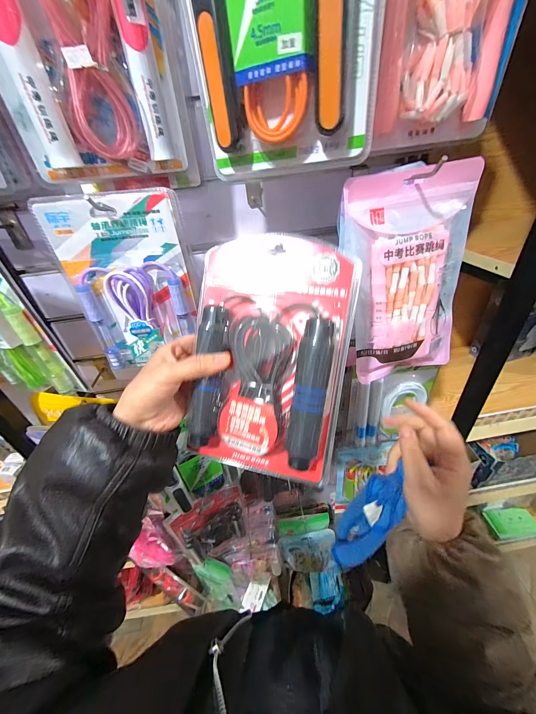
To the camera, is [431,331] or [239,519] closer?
[431,331]

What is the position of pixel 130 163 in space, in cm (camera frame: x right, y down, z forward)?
(-16.0, -22.5, 30.7)

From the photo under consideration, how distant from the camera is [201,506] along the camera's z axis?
1.809ft

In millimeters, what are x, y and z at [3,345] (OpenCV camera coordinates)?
(-335, -15, 335)

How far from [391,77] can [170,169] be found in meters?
0.268

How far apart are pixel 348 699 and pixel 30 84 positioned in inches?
22.24

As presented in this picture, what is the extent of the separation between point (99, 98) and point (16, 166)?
0.131 metres

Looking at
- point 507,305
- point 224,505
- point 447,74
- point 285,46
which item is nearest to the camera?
point 285,46

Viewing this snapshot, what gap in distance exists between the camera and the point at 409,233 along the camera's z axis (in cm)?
30.8

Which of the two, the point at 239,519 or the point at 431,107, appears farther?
the point at 239,519

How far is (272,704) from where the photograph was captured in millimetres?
195

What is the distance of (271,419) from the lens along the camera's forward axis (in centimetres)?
25.7

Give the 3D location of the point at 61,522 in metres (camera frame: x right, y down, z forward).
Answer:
(-0.168, 0.135, 0.216)

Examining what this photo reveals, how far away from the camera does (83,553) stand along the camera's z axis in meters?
0.219

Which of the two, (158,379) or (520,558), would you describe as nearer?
(158,379)

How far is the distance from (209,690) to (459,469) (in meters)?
0.272

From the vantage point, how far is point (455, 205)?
30.5 cm

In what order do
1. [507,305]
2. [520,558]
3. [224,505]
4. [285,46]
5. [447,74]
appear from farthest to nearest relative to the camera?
[520,558] → [224,505] → [507,305] → [447,74] → [285,46]

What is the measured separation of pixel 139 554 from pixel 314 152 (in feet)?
2.627

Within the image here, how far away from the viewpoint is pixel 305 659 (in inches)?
9.31

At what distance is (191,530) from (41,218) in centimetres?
60.8

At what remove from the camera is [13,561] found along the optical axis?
0.682ft

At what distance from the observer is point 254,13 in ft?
0.687
